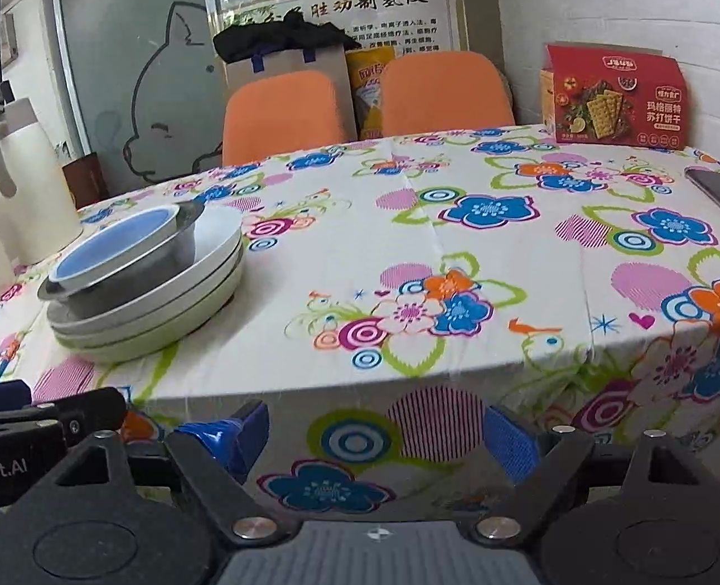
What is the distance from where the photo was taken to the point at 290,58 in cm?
125.1

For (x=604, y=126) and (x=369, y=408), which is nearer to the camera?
(x=369, y=408)

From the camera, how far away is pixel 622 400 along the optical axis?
0.707ft

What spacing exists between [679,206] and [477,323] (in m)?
0.290

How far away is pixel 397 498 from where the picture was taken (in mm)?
256

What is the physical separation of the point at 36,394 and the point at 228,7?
1.613 m

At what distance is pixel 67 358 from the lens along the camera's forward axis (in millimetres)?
271

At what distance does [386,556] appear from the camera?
0.049 meters

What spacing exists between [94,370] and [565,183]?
0.475m

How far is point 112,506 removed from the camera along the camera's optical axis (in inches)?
2.10

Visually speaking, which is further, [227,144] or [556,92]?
[227,144]

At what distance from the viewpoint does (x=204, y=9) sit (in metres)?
1.312

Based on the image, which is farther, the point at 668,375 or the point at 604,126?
the point at 604,126

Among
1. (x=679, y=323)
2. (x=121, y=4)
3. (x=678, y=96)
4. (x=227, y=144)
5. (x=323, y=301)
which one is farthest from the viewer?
(x=121, y=4)

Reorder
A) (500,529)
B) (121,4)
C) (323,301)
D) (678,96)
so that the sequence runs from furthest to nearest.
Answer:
(121,4)
(678,96)
(323,301)
(500,529)

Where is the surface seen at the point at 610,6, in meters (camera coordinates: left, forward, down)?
(-0.506, 0.590, -0.601)

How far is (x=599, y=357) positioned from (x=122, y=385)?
0.948 ft

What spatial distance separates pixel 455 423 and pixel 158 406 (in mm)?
175

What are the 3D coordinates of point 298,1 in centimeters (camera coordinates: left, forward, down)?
(24.6, 128.9, -110.5)

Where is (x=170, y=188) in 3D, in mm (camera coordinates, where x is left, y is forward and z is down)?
(339, 677, -186)

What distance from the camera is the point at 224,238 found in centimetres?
30.2

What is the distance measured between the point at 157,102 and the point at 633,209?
1820 mm

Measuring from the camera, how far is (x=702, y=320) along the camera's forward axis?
191mm
